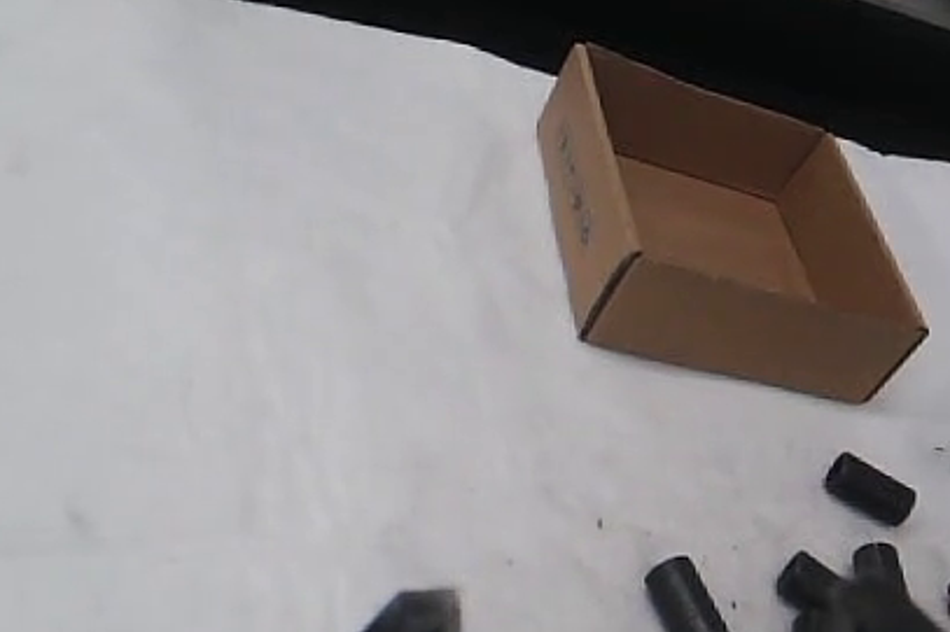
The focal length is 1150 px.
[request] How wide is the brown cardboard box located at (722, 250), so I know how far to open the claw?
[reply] 7.0 in
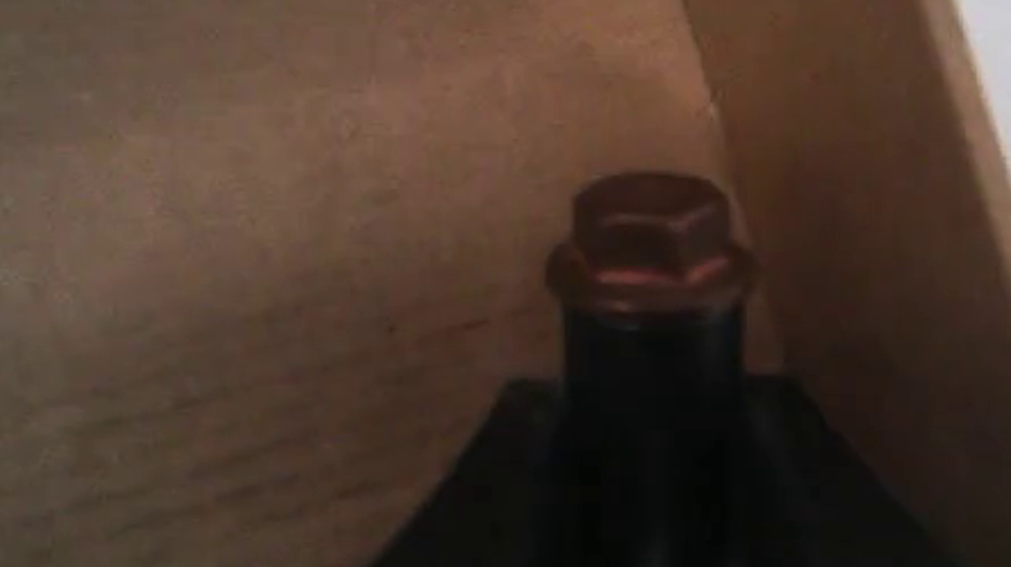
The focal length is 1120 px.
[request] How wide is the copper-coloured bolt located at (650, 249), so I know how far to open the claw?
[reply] 0.7 in
